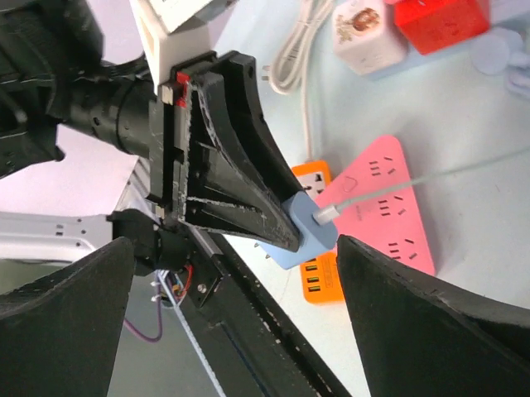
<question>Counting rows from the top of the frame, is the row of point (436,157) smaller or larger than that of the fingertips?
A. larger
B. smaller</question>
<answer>B</answer>
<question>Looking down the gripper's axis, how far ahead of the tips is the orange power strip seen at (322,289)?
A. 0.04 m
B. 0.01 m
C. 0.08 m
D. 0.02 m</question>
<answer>C</answer>
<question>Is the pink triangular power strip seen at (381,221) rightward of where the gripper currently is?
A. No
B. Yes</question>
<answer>B</answer>
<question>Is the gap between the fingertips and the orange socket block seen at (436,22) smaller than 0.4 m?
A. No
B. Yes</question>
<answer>B</answer>
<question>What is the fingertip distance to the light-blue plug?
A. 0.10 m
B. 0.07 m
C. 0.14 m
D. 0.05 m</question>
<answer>A</answer>
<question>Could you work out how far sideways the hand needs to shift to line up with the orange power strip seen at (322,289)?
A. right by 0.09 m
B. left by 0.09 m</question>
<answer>A</answer>
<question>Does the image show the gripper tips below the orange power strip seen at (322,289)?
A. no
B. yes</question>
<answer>A</answer>
